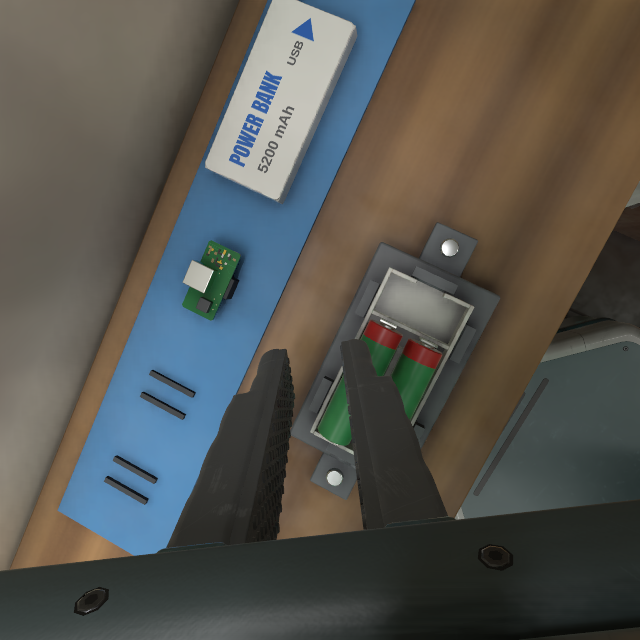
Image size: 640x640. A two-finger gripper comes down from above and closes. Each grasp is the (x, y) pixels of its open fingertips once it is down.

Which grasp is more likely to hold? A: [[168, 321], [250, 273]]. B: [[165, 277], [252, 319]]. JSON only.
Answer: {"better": "B", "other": "slips"}

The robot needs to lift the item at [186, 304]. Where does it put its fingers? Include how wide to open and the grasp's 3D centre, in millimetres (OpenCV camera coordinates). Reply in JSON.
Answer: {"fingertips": [[178, 263], [252, 298]], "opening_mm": 48, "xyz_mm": [-60, -22, 266]}

